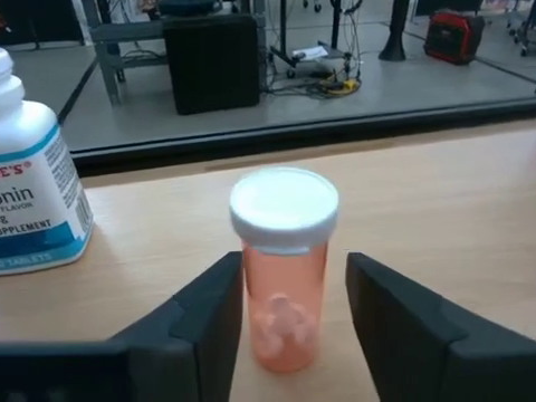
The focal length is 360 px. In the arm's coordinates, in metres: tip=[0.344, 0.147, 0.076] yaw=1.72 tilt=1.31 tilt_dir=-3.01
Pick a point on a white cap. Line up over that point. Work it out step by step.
White cap: at (285, 208)
Going straight down, the gripper lands at: (296, 267)
Offset right in the picture ≈ -0.007 m
Offset up in the picture ≈ -0.015 m, ignoring height (the point only appears above the landing spot because of the viewpoint)
Picture right, in the arm's axes = (cos(yaw), sin(yaw)) = (cos(1.72), sin(1.72)) = (-0.149, 0.989)
Picture up, in the arm's axes = (-sin(yaw), cos(yaw)) = (-0.989, -0.149)
Move = offset right × picture right + offset up × picture up = -0.007 × (-0.149, 0.989) + (-0.015) × (-0.989, -0.149) = (0.016, -0.005) m
New position = tip + move = (0.344, 0.147) + (0.016, -0.005) = (0.360, 0.142) m
Distance to move = √(0.016² + (-0.005)²) = 0.017 m
Lined up before the move (within 0.02 m)? 0.017 < 0.02, so yes
